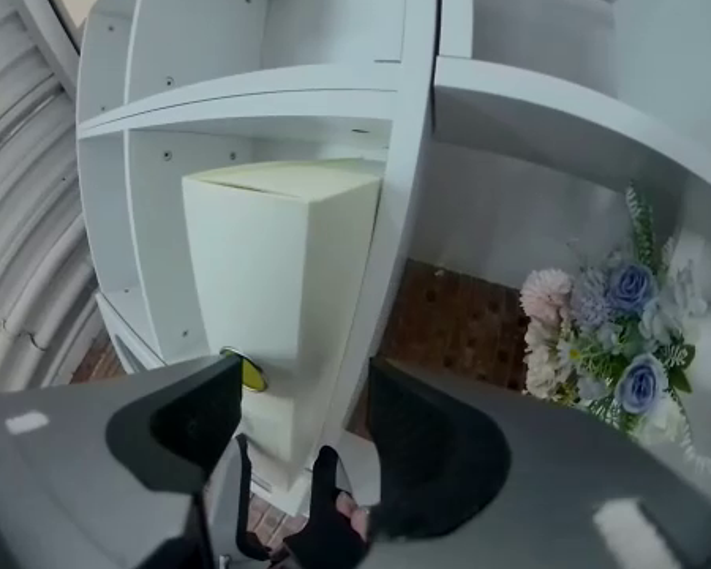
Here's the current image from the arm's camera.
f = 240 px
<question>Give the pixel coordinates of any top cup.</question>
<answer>I can't tell, because I don't see any top cup.</answer>
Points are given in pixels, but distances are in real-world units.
<question>How far is pixel (331, 60) away from pixel (174, 342)? Roughly is fine.</question>
<answer>The distance is about 55 cm.</answer>
<question>what depth is pixel (275, 57) at
Roughly is fine.</question>
<answer>Around 28 cm.</answer>
<question>Point to a shelf, then give the depth in cm.</question>
<answer>(270, 94), 11 cm</answer>
